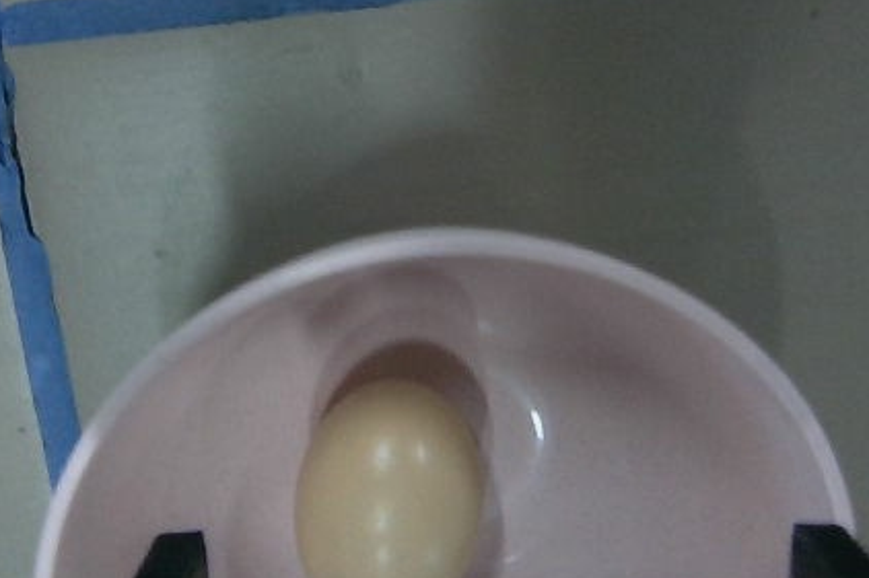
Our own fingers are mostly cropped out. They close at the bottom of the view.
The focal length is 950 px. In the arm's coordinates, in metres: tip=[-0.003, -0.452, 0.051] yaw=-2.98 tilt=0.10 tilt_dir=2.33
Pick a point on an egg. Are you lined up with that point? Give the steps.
Egg: pixel (392, 482)
Where the gripper would land: (462, 427)
Offset right in the picture ~ -0.016 m
Offset up in the picture ~ -0.007 m
Picture right, in the arm's axes = (cos(yaw), sin(yaw)) = (cos(-2.98), sin(-2.98)) = (-0.987, -0.161)
Picture up, in the arm's axes = (-sin(yaw), cos(yaw)) = (0.161, -0.987)
Move = offset right * picture right + offset up * picture up = -0.016 * (-0.987, -0.161) + (-0.007) * (0.161, -0.987) = (0.015, 0.009) m
New position = tip + move = (-0.003, -0.452) + (0.015, 0.009) = (0.012, -0.443) m
Length of the move = sqrt(0.015**2 + 0.009**2) = 0.017 m
Lined up (within 0.02 m)? 0.017 < 0.02, so yes
